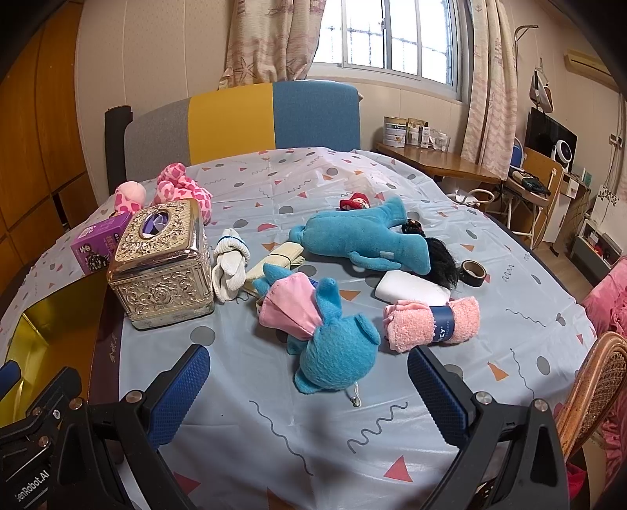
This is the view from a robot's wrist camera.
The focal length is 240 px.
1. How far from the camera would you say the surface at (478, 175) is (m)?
0.812 m
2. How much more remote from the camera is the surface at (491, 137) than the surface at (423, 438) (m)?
0.795 m
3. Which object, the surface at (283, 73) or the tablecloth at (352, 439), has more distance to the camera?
the surface at (283, 73)
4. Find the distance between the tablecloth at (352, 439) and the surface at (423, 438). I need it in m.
0.065 m
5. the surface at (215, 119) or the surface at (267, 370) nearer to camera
the surface at (267, 370)
